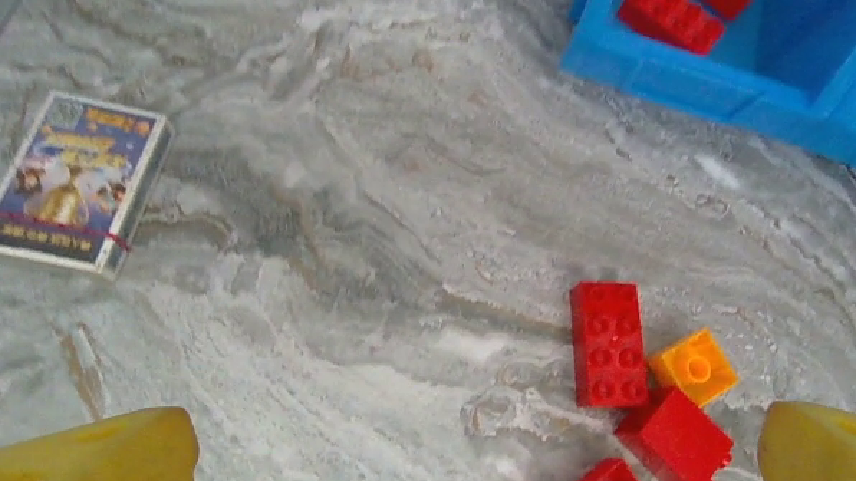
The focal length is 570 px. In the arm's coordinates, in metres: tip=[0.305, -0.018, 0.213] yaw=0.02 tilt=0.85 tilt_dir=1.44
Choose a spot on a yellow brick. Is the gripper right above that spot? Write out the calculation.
Yellow brick: at (694, 366)
Where the gripper would land: (405, 449)
Gap right in the picture ≈ 0.149 m
Gap up in the picture ≈ 0.040 m
Picture right, in the arm's axes = (cos(yaw), sin(yaw)) = (cos(0.02), sin(0.02)) = (1.000, 0.020)
Picture up, in the arm's axes = (-sin(yaw), cos(yaw)) = (-0.020, 1.000)
Move = gap right × picture right + gap up × picture up = 0.149 × (1.000, 0.020) + 0.040 × (-0.020, 1.000) = (0.148, 0.043) m
Goal = tip + move = (0.305, -0.018) + (0.148, 0.043) = (0.453, 0.025) m
Length of the move = √(0.148² + 0.043²) = 0.154 m
Lined up (within 0.02 m)? 0.154 ≥ 0.02, so no
